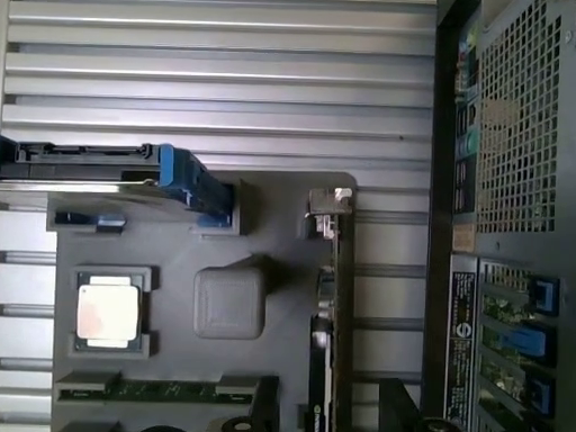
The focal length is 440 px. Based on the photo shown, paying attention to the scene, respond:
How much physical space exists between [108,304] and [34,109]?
162mm

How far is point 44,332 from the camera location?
330 millimetres

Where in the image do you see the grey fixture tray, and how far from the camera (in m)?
(277,230), 0.324 m

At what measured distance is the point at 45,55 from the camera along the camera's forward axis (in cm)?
34.3

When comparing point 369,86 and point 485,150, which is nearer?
point 485,150

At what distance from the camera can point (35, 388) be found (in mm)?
329

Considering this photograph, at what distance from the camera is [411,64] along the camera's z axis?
33.4cm

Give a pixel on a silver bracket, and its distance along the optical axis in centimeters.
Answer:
[330,206], 20.3 centimeters

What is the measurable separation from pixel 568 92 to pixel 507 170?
0.060 m

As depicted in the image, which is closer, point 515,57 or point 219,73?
point 515,57

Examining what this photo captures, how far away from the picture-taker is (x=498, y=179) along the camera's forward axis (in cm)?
24.2

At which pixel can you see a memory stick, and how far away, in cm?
(154, 390), 30.5 cm

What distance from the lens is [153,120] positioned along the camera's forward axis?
0.338 m

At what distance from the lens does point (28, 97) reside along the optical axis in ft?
1.121

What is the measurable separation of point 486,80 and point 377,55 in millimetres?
97

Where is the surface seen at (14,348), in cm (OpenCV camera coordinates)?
(-20.5, 9.9, 33.1)

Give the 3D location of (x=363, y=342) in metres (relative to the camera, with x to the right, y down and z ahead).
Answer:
(0.056, 0.094, 0.325)

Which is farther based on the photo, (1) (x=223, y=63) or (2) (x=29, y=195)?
(1) (x=223, y=63)

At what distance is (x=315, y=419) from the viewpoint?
246 mm

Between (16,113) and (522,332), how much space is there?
0.369 metres
